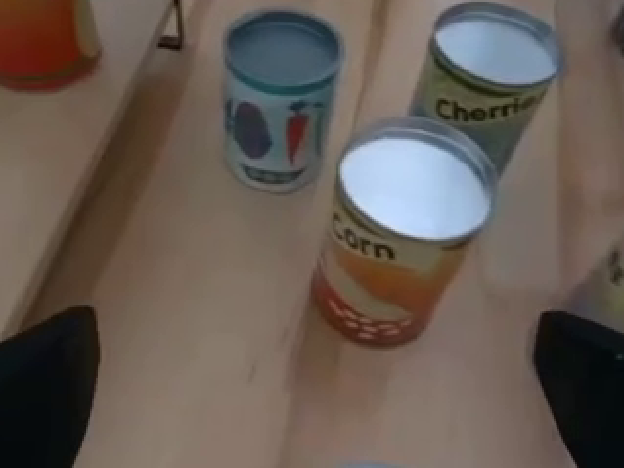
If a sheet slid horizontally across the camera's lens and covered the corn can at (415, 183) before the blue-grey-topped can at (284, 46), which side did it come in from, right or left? right
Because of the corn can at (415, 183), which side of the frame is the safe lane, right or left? left
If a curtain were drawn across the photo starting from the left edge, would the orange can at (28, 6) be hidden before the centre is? yes
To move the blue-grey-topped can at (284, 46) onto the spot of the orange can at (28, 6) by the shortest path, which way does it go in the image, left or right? left
